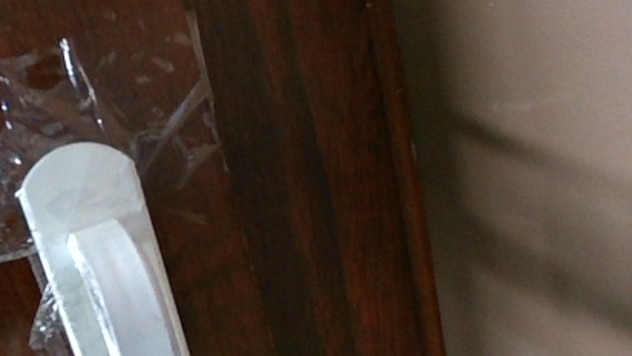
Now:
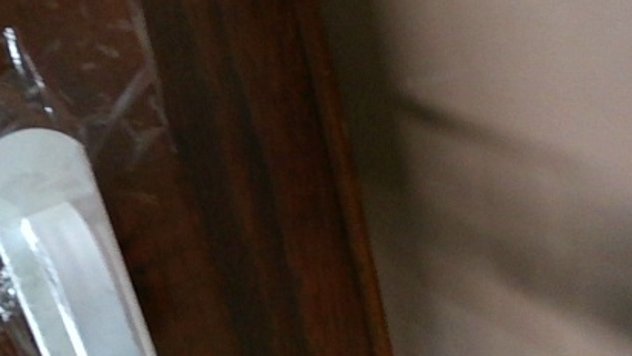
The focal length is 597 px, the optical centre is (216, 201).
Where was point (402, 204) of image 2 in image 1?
[476, 237]
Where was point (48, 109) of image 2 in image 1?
[100, 123]
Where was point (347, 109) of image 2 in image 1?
[418, 131]
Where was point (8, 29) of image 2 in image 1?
[63, 40]
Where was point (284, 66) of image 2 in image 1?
[353, 83]
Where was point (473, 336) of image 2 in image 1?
out of view
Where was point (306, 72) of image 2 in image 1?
[376, 90]
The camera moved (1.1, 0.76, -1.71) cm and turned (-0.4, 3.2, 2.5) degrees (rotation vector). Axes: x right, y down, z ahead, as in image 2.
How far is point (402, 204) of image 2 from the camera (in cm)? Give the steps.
Same point in image 1: (476, 237)
Lens distortion: small
Corrected for the turn = (476, 237) rotated by (0.4, -3.2, -2.5) degrees = (438, 222)
Parallax in x = 438 - 402 = 36 px
Pixels from centre = 438 - 216 = 222 px
Depth = (focal length · move right - pixels from centre · move ahead) / parallax = (597 · 1.1 - 222 · (-1.71)) / 36 = (656.7 - (-379.62)) / 36 = 1036.32 / 36 = 28.8 cm
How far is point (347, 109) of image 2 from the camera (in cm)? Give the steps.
Same point in image 1: (418, 131)
Lens distortion: small
Corrected for the turn = (418, 131) rotated by (0.4, -3.2, -2.5) degrees = (378, 120)
Parallax in x = 378 - 347 = 31 px
Pixels from centre = 378 - 216 = 162 px
Depth = (focal length · move right - pixels from centre · move ahead) / parallax = (597 · 1.1 - 162 · (-1.71)) / 31 = (656.7 - (-277.02)) / 31 = 933.72 / 31 = 30.1 cm
